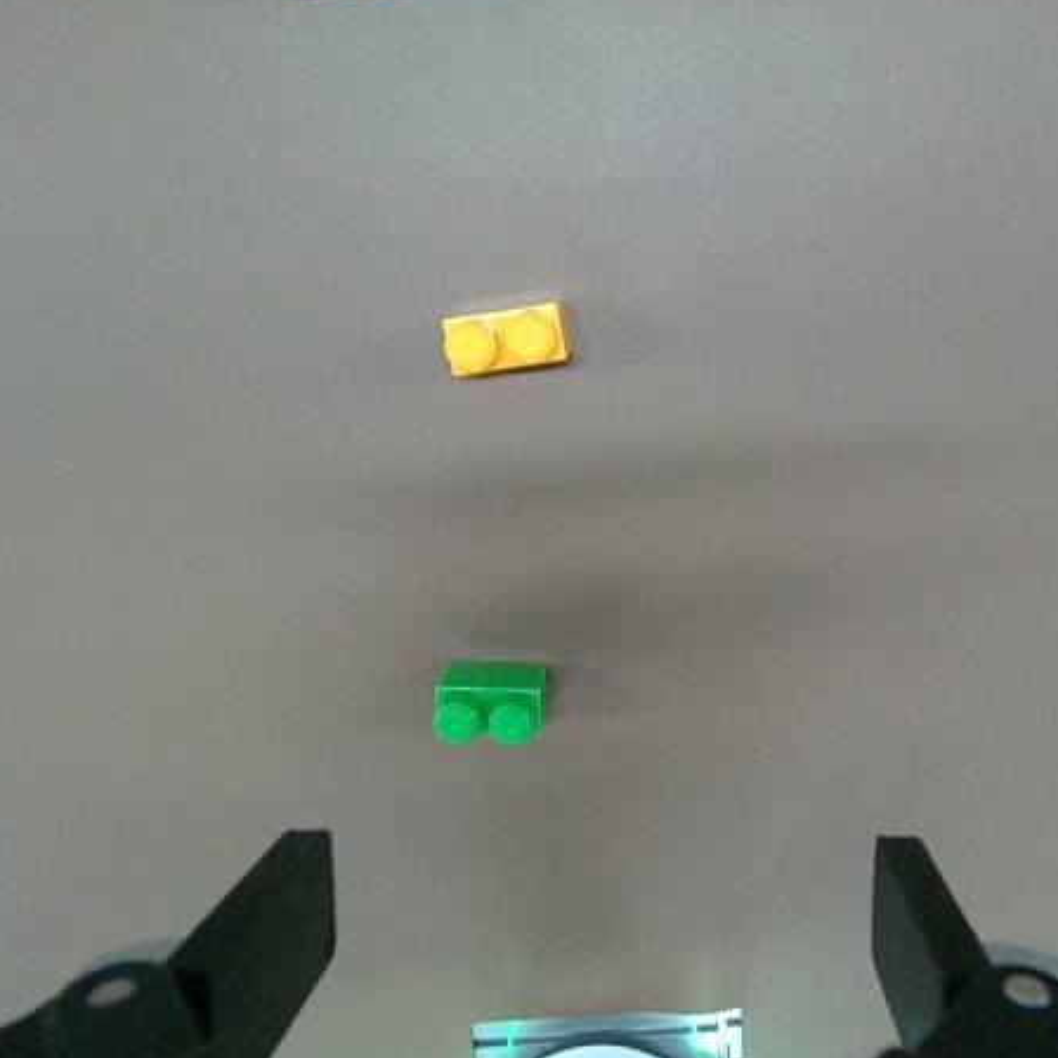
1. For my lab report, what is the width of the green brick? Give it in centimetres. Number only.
6.5
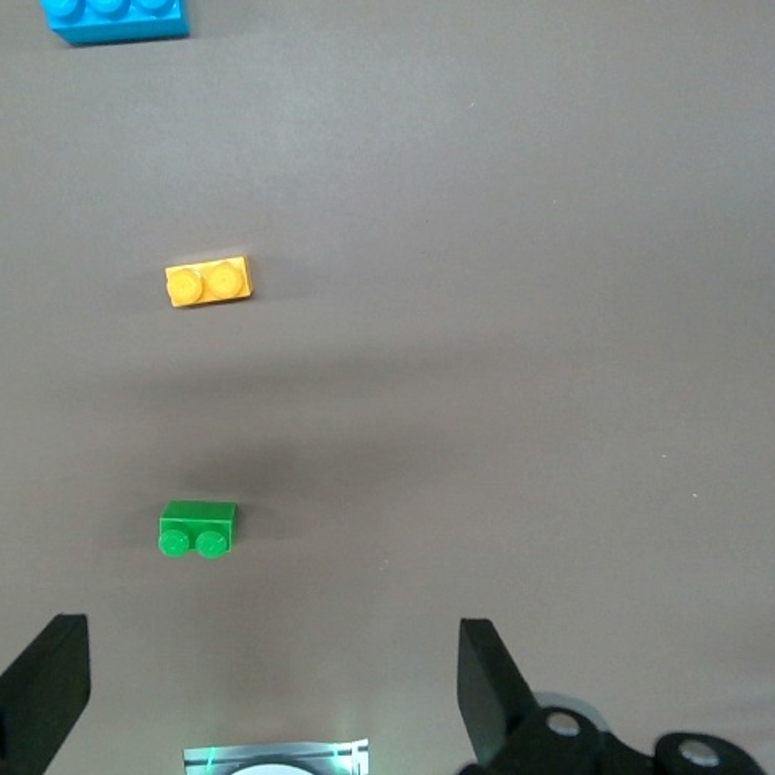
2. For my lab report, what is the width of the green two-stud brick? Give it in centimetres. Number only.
6.5
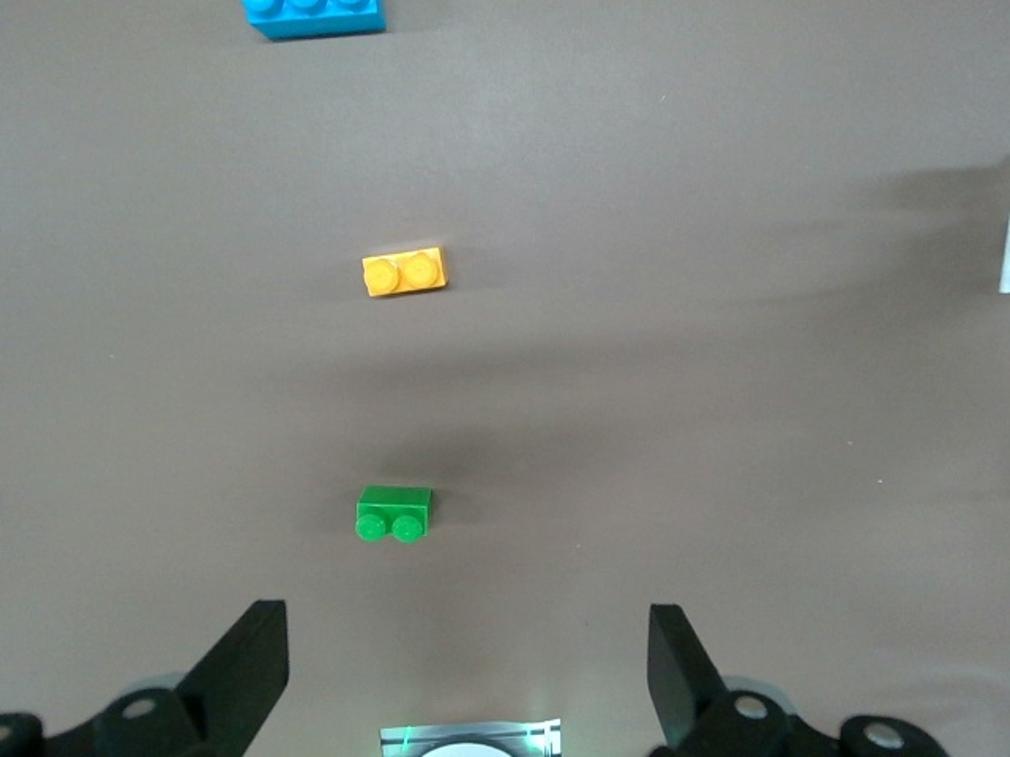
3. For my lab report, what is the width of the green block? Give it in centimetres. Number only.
6.4
